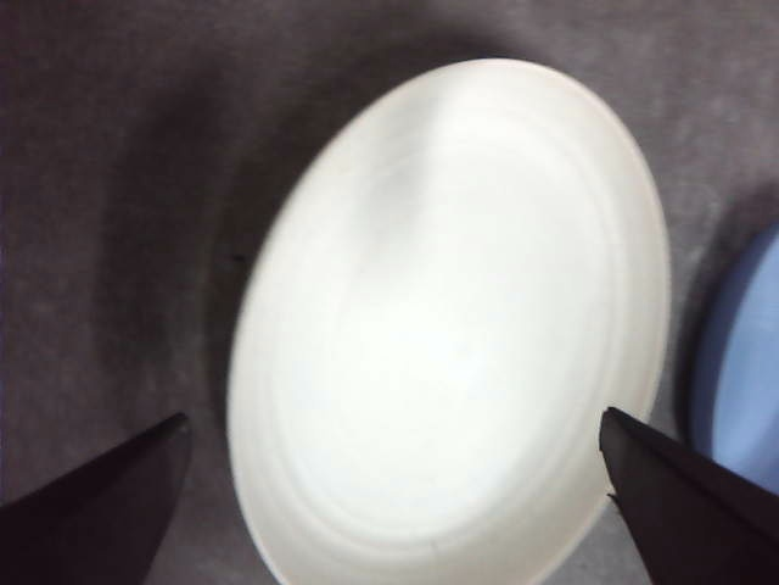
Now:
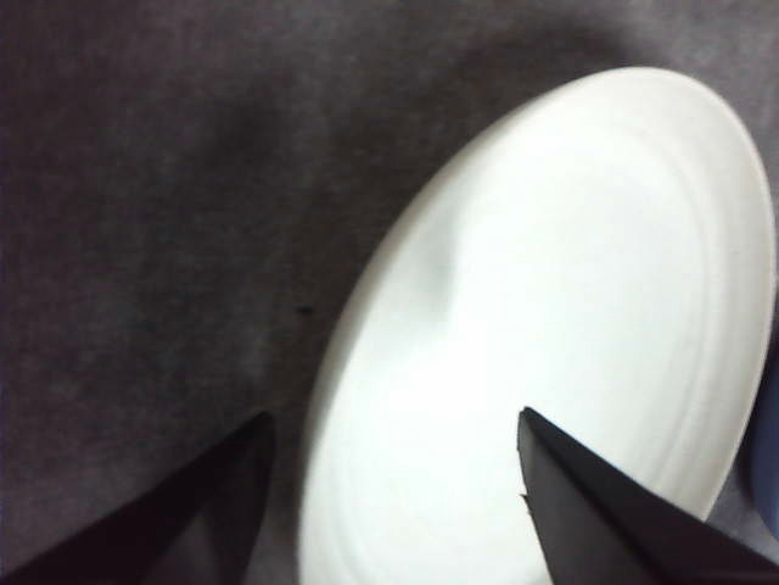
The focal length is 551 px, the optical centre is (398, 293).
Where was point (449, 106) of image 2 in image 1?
[352, 96]
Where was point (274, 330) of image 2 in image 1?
[213, 273]
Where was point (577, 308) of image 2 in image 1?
[487, 269]
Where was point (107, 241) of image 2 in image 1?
[75, 195]
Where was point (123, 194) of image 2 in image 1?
[87, 159]
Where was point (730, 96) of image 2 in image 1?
[617, 90]
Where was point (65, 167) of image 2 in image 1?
[42, 138]
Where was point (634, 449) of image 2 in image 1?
[559, 400]
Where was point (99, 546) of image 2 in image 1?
on the gripper
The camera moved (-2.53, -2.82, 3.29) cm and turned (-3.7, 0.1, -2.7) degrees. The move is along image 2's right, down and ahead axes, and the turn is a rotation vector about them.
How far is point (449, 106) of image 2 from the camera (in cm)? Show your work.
In image 1: (352, 96)
Lens distortion: small
Without the rotation = (352, 96) rotated by (3.7, -0.1, 2.7) degrees = (360, 53)
Disparity in x = 360 - 449 = -89 px
Pixels from centre = 360 - 398 = -38 px
Depth = (focal length * move right - pixels from centre * move ahead) / disparity = (551 * (-2.53) - (-38) * 3.29) / (-89) = (-1394.03 - (-125.02)) / (-89) = -1269.01 / (-89) = 14.3 cm
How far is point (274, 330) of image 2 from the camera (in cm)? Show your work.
In image 1: (213, 273)
Lens distortion: small
Without the rotation = (213, 273) rotated by (3.7, -0.1, 2.7) degrees = (213, 228)
Disparity in y = 228 - 330 = -102 px
Pixels from centre = 228 - 293 = -65 px
Depth = (focal length * move down - pixels from centre * move ahead) / disparity = (551 * (-2.82) - (-65) * 3.29) / (-102) = (-1553.82 - (-213.85)) / (-102) = -1339.97 / (-102) = 13.1 cm
